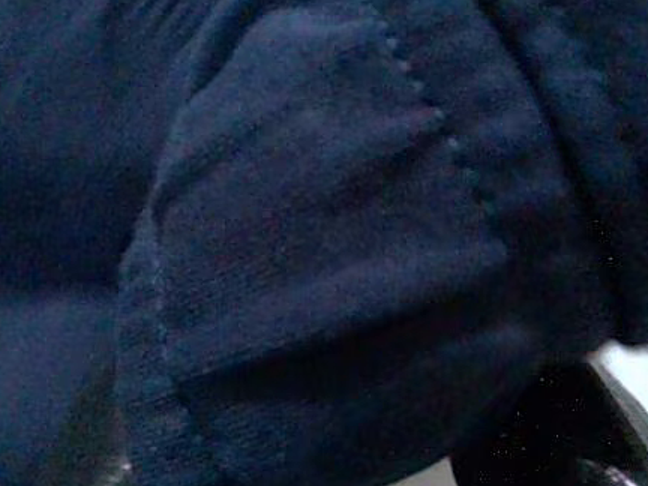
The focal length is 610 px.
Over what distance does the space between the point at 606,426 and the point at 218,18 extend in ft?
0.198

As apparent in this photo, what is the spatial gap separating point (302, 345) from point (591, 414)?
3.5 cm

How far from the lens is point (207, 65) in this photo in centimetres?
6.4

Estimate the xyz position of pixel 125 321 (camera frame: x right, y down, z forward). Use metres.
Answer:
(-0.022, 0.009, 0.065)

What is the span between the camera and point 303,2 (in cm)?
6.1

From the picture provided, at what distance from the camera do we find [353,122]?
2.24 inches

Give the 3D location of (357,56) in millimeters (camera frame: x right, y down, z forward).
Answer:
(3, -18, 58)

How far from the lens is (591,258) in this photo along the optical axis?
0.189 feet

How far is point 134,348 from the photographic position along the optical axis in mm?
64

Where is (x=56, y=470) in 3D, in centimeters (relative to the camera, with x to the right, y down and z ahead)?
(-2.8, 2.4, 6.3)

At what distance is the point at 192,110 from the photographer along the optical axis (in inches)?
2.49

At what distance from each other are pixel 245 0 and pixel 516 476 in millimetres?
61

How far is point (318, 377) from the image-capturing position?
5.7cm

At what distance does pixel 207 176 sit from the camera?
60mm

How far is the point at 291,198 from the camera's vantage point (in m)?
0.056

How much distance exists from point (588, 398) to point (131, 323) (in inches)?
2.01

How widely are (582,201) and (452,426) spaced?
2.5cm
